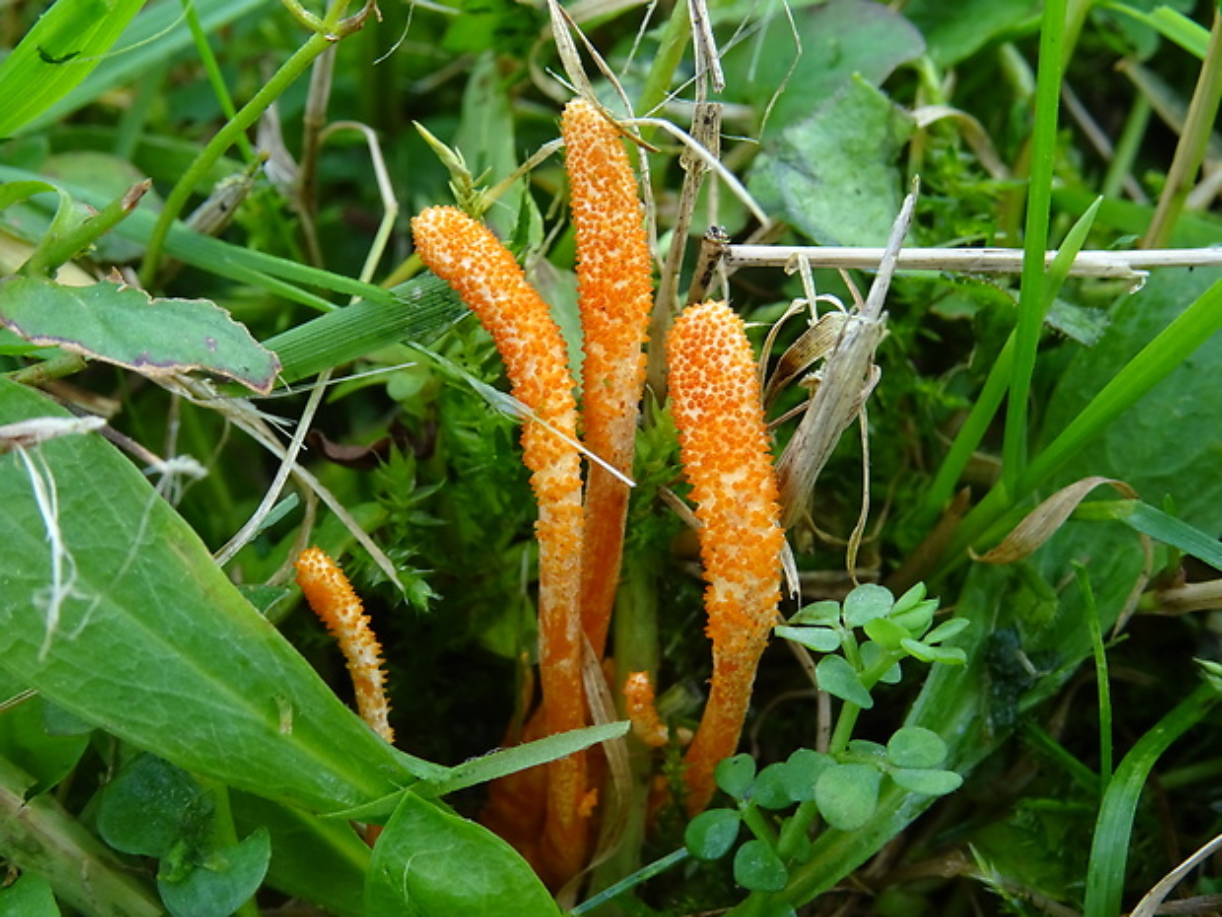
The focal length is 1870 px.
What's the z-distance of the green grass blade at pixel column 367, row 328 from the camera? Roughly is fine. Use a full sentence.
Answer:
The depth of the green grass blade at pixel column 367, row 328 is 12 centimetres.
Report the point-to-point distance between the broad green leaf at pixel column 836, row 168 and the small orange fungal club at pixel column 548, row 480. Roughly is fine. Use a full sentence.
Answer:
Between the broad green leaf at pixel column 836, row 168 and the small orange fungal club at pixel column 548, row 480, the distance is 5 centimetres.
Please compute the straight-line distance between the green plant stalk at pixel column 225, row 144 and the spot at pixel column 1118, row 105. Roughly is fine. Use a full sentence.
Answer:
The distance separating the green plant stalk at pixel column 225, row 144 and the spot at pixel column 1118, row 105 is roughly 10 centimetres.
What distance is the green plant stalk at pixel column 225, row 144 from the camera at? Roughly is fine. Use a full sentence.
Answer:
The green plant stalk at pixel column 225, row 144 has a depth from the camera of 12 centimetres.
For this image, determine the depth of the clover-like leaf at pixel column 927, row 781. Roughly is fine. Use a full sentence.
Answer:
In camera coordinates, the clover-like leaf at pixel column 927, row 781 has a depth of 11 centimetres.
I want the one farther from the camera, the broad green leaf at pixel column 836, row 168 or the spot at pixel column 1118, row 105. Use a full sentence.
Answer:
Of the pair the broad green leaf at pixel column 836, row 168 and the spot at pixel column 1118, row 105, the one farther out is the spot at pixel column 1118, row 105.
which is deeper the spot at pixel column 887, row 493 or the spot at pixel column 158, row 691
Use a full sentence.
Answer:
In this photo, of the spot at pixel column 887, row 493 and the spot at pixel column 158, row 691, the more distant one is the spot at pixel column 887, row 493.
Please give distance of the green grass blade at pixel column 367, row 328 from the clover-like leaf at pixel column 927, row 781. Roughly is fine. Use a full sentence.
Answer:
The distance separating the green grass blade at pixel column 367, row 328 and the clover-like leaf at pixel column 927, row 781 is roughly 5 centimetres.
